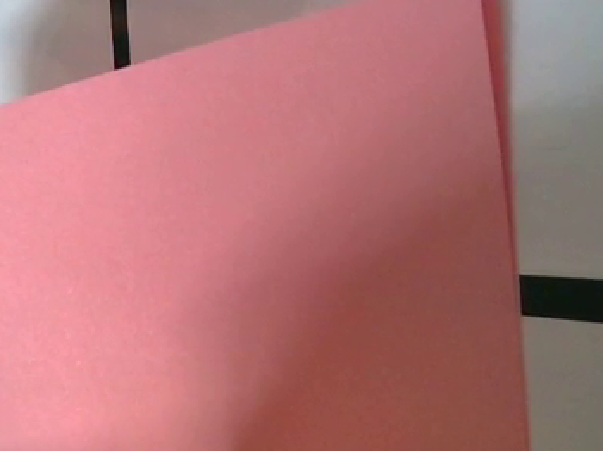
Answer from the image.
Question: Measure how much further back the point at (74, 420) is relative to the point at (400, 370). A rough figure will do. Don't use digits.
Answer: thirty-three millimetres

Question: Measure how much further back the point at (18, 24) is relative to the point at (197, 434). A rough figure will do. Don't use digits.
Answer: twenty-seven millimetres

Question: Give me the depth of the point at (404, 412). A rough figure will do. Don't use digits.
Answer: seventy-five millimetres

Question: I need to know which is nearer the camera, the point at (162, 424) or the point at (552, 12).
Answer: the point at (552, 12)

